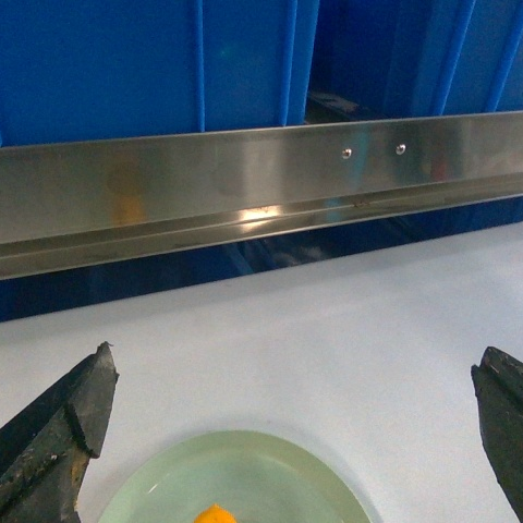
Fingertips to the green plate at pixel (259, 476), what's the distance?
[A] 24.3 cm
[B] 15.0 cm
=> [A] 24.3 cm
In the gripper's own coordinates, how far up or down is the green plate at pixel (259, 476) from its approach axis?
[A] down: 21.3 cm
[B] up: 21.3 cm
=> [A] down: 21.3 cm
